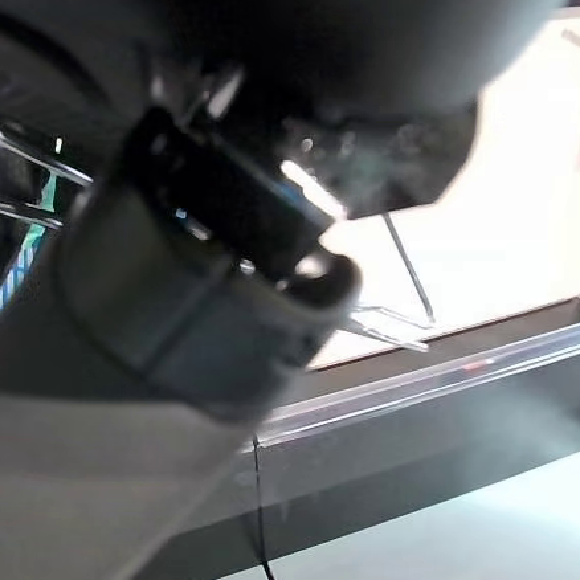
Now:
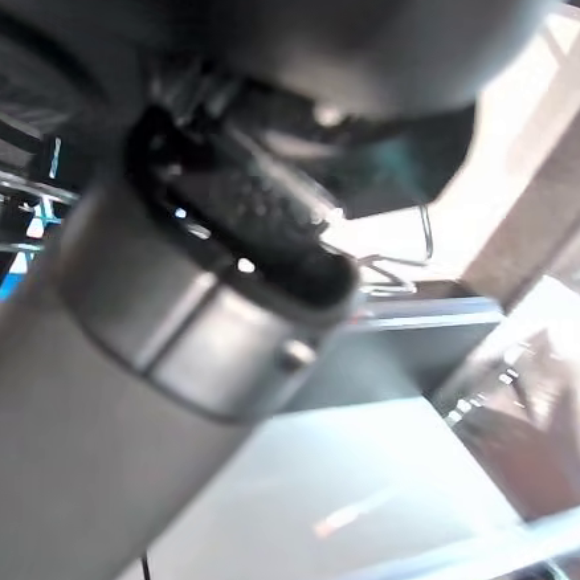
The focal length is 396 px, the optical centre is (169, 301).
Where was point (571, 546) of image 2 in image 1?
out of view
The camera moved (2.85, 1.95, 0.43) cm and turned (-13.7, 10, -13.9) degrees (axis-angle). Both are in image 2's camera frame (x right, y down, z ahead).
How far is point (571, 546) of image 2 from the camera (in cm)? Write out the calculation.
Same point in image 1: out of view, so can't triangulate
Estimated depth ~ 51.3 cm
